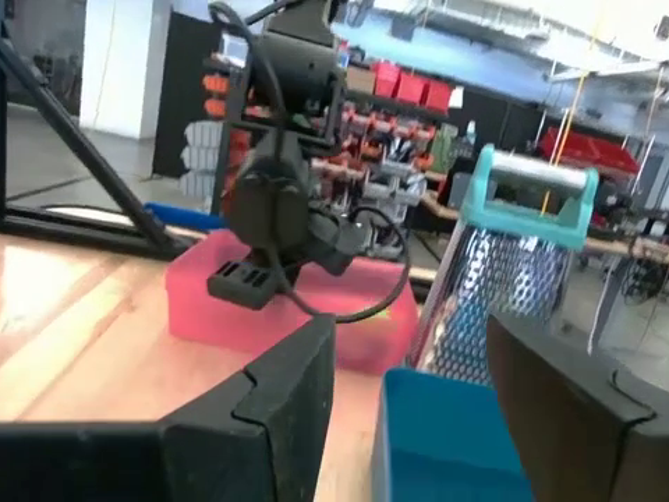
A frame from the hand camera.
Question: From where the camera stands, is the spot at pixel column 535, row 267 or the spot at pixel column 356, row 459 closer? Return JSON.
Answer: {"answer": "spot at pixel column 356, row 459"}

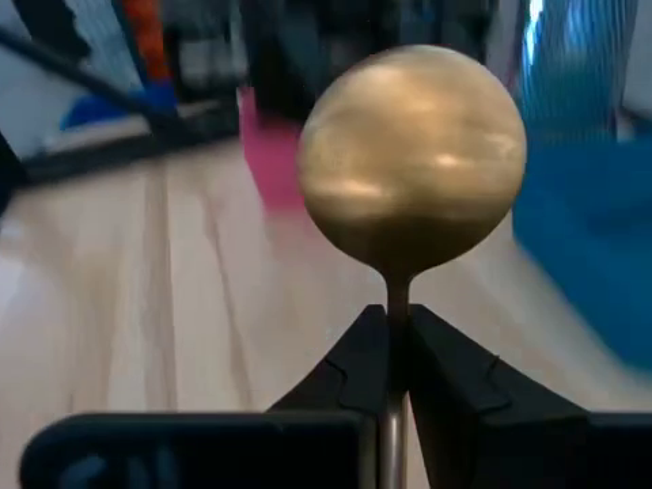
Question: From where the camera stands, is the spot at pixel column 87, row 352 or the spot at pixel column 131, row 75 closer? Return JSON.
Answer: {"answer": "spot at pixel column 87, row 352"}

